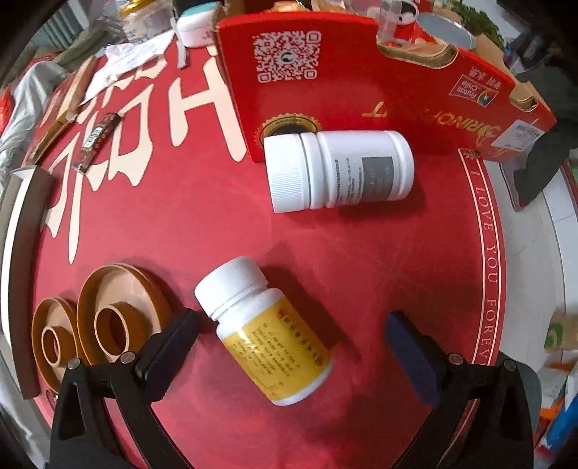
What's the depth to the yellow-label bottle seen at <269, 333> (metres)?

0.077 m

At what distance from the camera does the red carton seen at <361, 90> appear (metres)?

0.071 m

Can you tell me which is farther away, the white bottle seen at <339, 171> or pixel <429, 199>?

pixel <429, 199>

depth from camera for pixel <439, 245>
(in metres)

0.114 m

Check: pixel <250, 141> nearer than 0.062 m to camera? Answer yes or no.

no

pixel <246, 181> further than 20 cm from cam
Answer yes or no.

no

